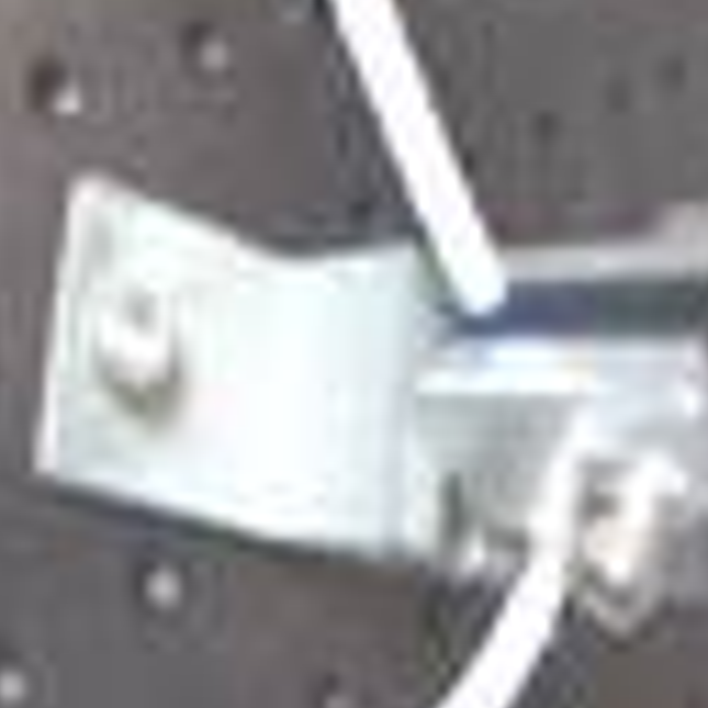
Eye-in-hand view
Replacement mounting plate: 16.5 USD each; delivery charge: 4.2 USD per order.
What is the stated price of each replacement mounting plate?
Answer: Each replacement mounting plate costs 16.5 USD.
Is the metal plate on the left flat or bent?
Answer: The metal plate is bent.
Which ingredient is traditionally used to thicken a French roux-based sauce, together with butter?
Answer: Wheat flour.
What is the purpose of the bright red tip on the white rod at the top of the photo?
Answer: The tip is blue, not red; its purpose is unclear.
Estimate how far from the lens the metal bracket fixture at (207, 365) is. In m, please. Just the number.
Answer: 0.155
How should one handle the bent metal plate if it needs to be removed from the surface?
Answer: Undo its fastener first, then lift the plate carefully by its sides, avoiding any sharp edges.
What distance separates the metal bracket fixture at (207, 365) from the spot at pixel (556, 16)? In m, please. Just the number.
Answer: 0.094
